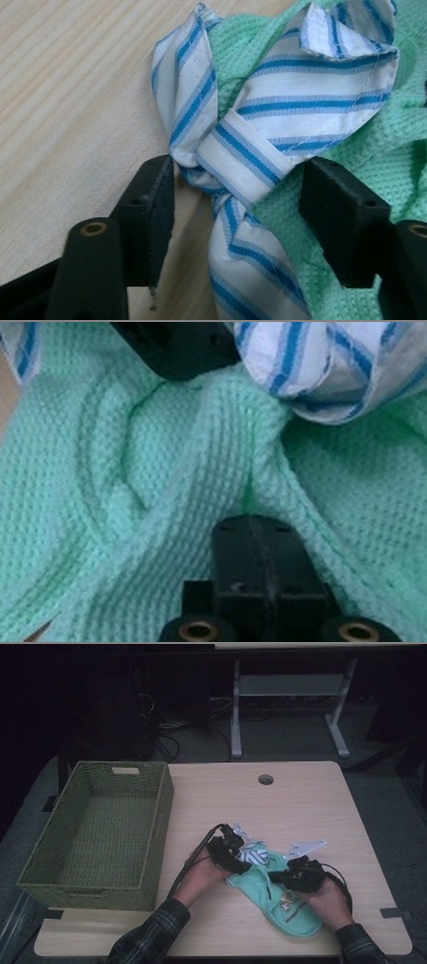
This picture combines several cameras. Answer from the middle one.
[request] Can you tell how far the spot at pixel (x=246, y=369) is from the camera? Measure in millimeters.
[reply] I'd estimate 111 millimeters.
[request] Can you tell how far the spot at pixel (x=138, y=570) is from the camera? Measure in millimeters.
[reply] I'd estimate 92 millimeters.
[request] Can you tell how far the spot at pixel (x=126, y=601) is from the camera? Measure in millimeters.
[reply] I'd estimate 91 millimeters.
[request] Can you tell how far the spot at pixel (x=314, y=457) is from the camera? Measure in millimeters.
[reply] I'd estimate 122 millimeters.
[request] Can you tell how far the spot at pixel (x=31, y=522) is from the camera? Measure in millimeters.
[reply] I'd estimate 110 millimeters.
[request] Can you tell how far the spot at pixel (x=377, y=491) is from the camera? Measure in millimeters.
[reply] I'd estimate 103 millimeters.
